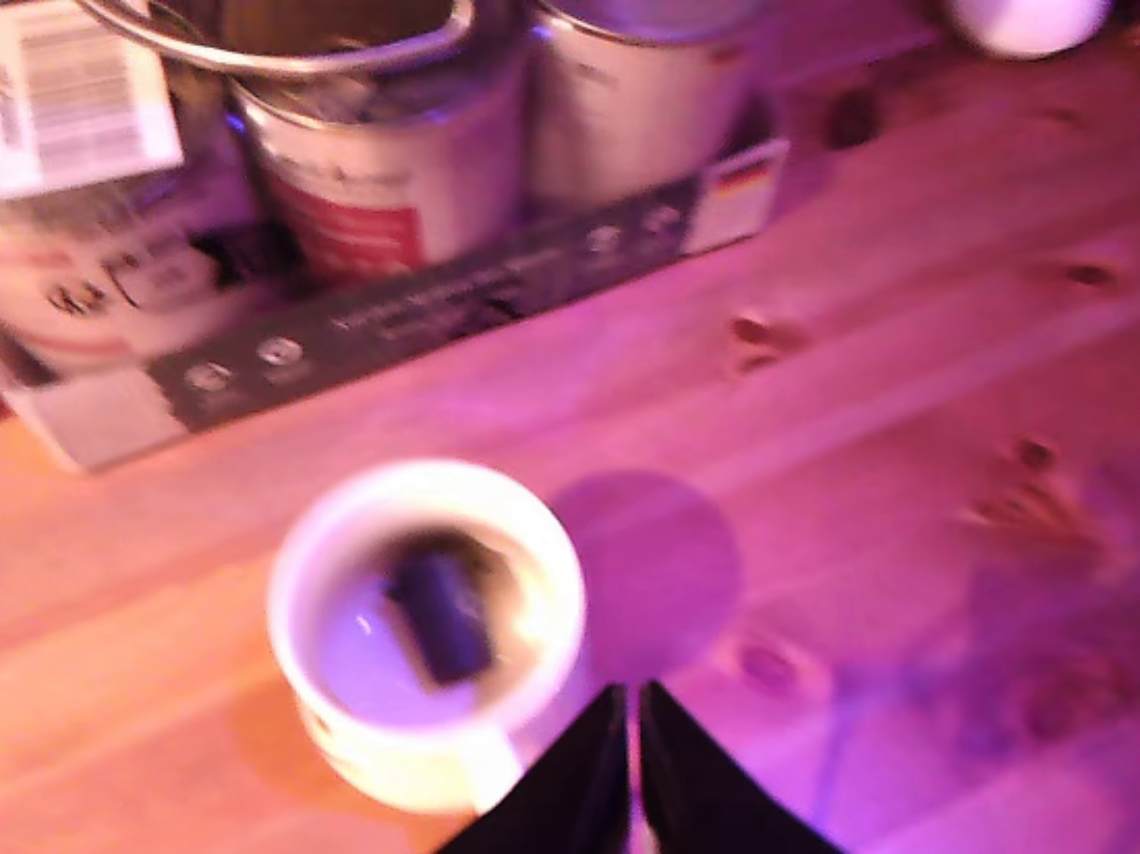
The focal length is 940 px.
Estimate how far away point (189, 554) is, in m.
0.348
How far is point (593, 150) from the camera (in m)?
0.349
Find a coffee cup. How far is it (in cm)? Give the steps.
Pixel: (423, 745)
Endpoints: (276, 557), (556, 692)
Span in pixels = sqrt((556 - 276)^2 + (692 - 557)^2) = 311 px
Real span: about 8.3 cm
Distance from the camera = focal length * real span / span in pixels = 940 * 8.3 / 311 = 25.1 cm
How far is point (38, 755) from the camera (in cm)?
31.4
